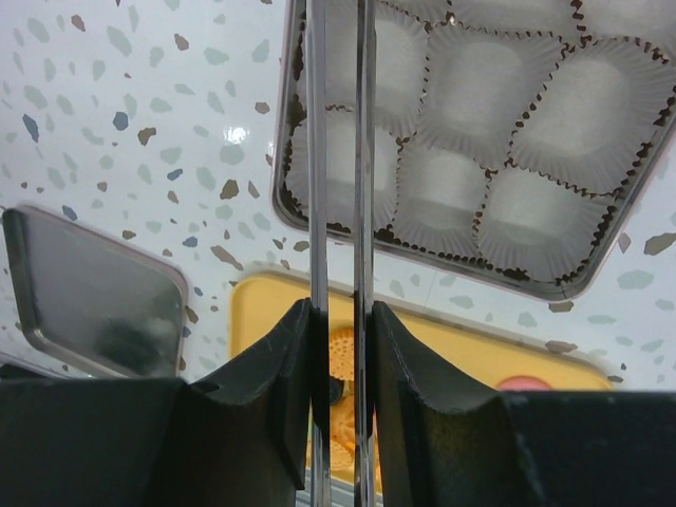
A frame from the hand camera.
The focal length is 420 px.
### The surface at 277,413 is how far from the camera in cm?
approx. 7.0 cm

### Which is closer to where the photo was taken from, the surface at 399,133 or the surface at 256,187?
the surface at 399,133

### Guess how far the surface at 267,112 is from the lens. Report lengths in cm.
approx. 27.3 cm

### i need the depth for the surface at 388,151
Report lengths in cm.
approx. 23.6 cm

